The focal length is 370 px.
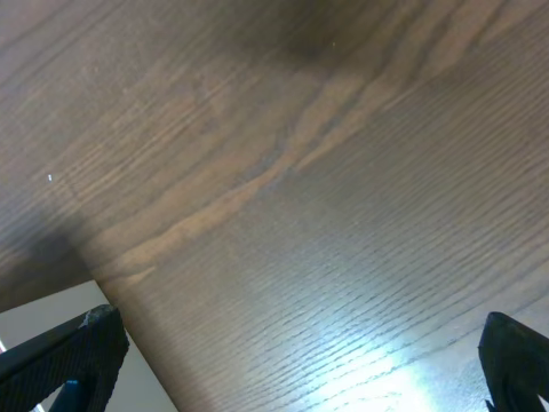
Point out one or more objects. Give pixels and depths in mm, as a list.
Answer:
- container (14, 326): 245 mm

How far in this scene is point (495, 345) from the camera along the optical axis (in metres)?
0.084

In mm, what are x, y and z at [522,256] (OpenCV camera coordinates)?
(167, 34, 239)

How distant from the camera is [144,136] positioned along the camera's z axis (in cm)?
30.5

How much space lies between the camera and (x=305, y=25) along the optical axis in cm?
26.6

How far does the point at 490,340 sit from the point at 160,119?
0.276 m

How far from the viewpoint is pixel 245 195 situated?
0.938 ft

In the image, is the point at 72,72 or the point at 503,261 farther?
the point at 72,72

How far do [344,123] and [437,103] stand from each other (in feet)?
0.211

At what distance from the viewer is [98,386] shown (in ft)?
0.297

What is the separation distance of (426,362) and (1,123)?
40.3 centimetres

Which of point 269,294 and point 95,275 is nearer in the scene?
point 269,294

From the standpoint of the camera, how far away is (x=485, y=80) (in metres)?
0.238

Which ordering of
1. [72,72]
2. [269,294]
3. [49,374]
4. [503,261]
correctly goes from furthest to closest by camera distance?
[72,72]
[269,294]
[503,261]
[49,374]

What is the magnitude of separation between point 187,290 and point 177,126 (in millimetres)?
130

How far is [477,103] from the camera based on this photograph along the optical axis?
240mm

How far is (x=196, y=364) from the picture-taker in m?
0.305

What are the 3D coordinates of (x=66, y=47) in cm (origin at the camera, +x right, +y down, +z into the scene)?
(-17.3, -13.2, 31.8)
